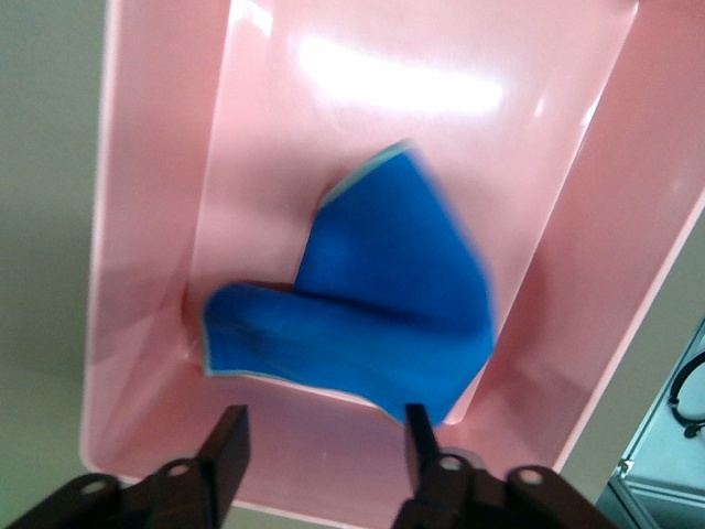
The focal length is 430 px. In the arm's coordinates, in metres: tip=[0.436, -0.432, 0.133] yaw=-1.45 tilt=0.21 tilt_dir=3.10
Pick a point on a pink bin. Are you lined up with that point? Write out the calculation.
Pink bin: pixel (554, 112)
Where the gripper would land: (342, 299)
Error right in the image ≈ 0.126 m
Error up in the image ≈ 0.114 m
Image right, in the arm's axes = (cos(yaw), sin(yaw)) = (cos(-1.45), sin(-1.45)) = (0.121, -0.993)
Image up, in the arm's axes = (-sin(yaw), cos(yaw)) = (0.993, 0.121)
Move = error right × image right + error up × image up = 0.126 × (0.121, -0.993) + 0.114 × (0.993, 0.121) = (0.128, -0.111) m
Goal = tip + move = (0.436, -0.432) + (0.128, -0.111) = (0.564, -0.543) m
Distance to move = √(0.128² + (-0.111)²) = 0.169 m
Lined up (within 0.02 m)? 0.169 ≥ 0.02, so no
